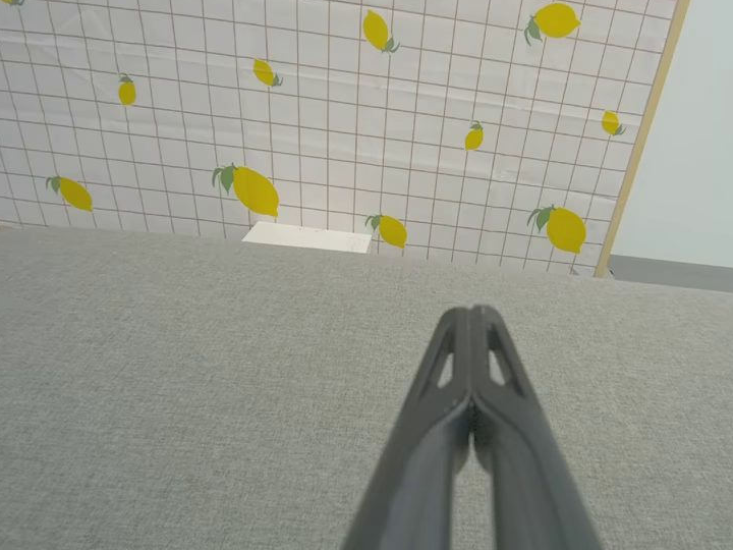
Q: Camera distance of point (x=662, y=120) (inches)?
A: Around 36.5 inches
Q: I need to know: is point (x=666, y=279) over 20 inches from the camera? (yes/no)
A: Yes
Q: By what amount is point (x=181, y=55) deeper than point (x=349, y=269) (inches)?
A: Around 17.6 inches
